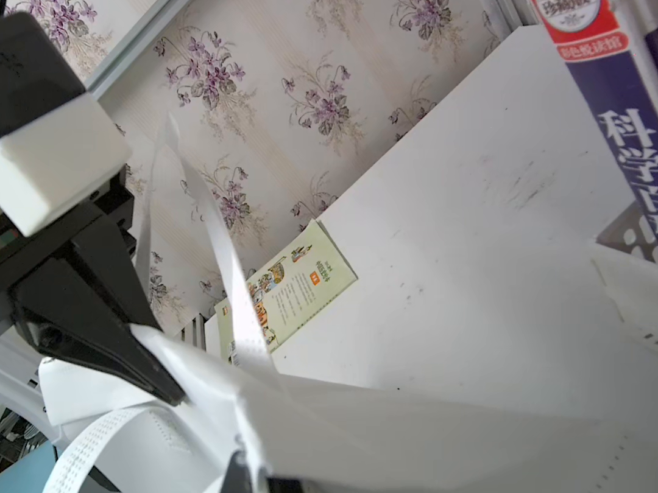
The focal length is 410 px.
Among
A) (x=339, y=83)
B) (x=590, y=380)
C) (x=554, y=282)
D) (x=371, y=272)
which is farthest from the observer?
(x=339, y=83)

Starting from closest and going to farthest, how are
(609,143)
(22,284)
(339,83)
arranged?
1. (22,284)
2. (609,143)
3. (339,83)

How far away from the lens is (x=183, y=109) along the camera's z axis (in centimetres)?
63.0

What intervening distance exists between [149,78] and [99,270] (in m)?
0.546

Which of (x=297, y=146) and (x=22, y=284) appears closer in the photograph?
(x=22, y=284)

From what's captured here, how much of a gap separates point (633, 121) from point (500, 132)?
37.6 cm

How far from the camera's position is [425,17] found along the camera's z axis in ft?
2.308

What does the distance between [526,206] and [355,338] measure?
212 millimetres

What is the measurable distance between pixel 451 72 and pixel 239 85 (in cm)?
36.4

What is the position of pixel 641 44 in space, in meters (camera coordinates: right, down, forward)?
(0.113, -0.070, 0.175)

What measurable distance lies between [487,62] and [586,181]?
339 millimetres

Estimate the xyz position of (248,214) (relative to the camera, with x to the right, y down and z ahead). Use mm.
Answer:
(-147, -54, 721)

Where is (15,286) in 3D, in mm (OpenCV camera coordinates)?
(-116, 14, 133)

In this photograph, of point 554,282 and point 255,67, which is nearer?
point 554,282

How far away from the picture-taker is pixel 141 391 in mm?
182

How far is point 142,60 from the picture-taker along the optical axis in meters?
0.586

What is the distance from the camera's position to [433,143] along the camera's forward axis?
25.04 inches

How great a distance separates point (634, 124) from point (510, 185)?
0.291 m

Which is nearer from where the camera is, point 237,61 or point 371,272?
point 371,272

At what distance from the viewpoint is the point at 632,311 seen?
0.991 ft

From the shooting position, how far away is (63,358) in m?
0.160

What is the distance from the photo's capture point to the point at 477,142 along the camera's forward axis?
22.49 inches

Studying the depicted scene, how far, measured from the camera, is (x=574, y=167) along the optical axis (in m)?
0.450
